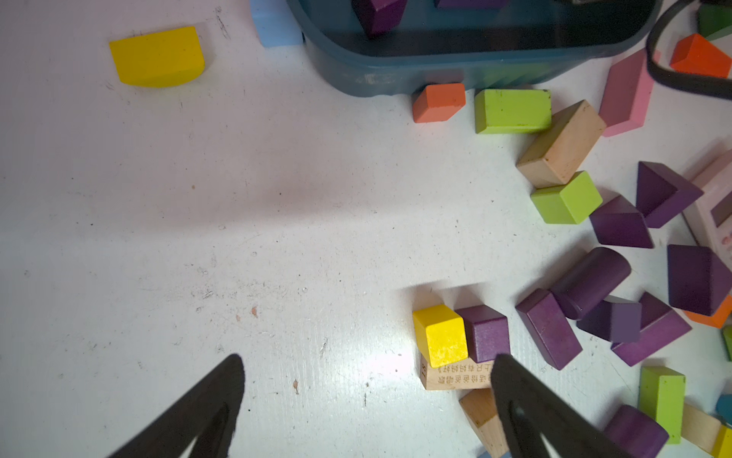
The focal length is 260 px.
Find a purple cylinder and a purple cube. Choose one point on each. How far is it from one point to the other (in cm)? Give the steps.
Purple cylinder: at (596, 275), depth ≈ 20.7 cm
Purple cube: at (486, 325), depth ≈ 18.9 cm
Offset in the image plane ≈ 10.2 cm
Depth offset = 20.7 − 18.9 = 1.8 cm
Total distance = √(offset in the image plane² + depth offset²) = √(10.2² + 1.8²) = 10.4 cm
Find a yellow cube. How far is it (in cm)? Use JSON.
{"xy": [438, 323], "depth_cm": 18.2}
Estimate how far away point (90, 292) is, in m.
0.175
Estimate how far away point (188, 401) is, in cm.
7.1
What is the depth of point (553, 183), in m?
0.204
